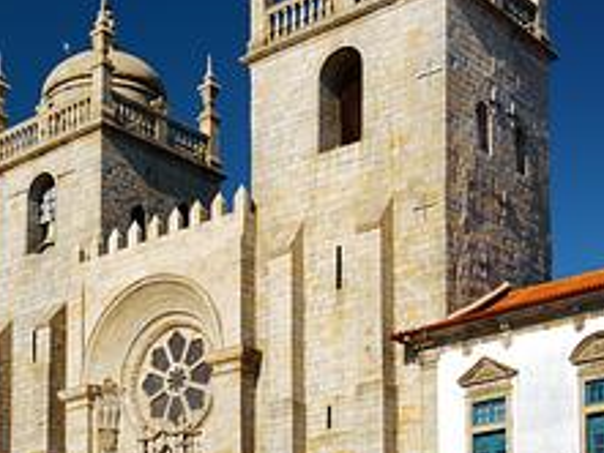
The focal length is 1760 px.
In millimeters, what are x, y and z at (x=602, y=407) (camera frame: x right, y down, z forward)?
(5515, 3349, 33168)

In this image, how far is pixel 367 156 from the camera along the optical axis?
39.4 metres

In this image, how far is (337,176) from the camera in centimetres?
3994

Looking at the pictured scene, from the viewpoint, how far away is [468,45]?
129ft

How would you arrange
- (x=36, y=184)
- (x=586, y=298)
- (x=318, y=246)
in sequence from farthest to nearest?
(x=36, y=184)
(x=318, y=246)
(x=586, y=298)

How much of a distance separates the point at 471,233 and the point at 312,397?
4.98 m

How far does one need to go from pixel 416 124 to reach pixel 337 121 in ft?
12.0

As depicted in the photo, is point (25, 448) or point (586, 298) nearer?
point (586, 298)

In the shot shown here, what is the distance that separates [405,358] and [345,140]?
763 centimetres

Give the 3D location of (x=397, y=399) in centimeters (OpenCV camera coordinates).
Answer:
(197, 360, 3693)

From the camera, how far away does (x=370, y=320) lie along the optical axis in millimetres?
37661

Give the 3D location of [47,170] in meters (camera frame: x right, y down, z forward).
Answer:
(-6.86, -1.52, 47.38)

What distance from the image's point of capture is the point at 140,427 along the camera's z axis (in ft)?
141

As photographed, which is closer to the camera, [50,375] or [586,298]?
[586,298]

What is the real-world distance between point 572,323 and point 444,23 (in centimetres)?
793

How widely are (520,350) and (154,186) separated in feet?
51.7

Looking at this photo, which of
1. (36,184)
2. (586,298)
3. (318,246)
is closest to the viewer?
(586,298)

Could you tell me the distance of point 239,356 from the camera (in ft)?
131

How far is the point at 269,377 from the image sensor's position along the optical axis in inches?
1566

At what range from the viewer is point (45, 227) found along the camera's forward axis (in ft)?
158

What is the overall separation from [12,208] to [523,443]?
19.0m

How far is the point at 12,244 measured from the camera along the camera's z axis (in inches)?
1876

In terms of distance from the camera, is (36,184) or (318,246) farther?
(36,184)
